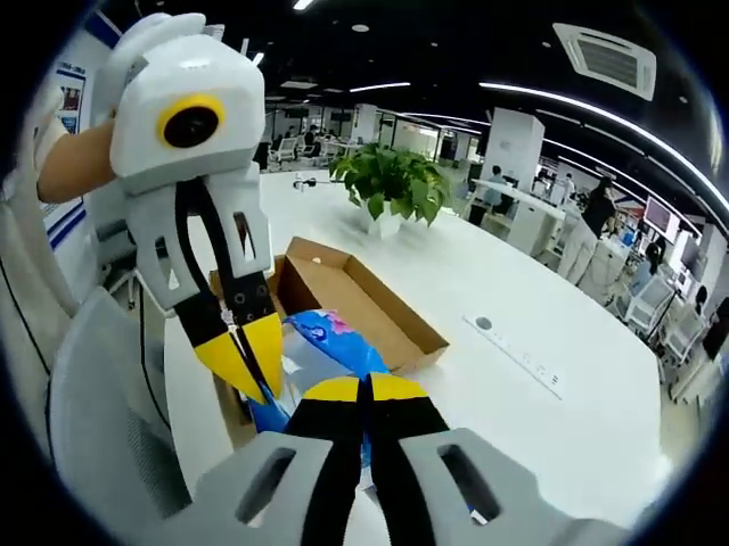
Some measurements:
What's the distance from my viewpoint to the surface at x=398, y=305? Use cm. 42.6 centimeters
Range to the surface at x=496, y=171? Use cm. 447.6 centimeters
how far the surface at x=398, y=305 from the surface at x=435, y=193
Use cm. 41.7 centimeters
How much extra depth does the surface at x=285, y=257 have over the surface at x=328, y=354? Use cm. 29.1 centimeters
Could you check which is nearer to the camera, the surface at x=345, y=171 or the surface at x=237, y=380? The surface at x=237, y=380
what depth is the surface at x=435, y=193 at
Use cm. 68.1 centimeters
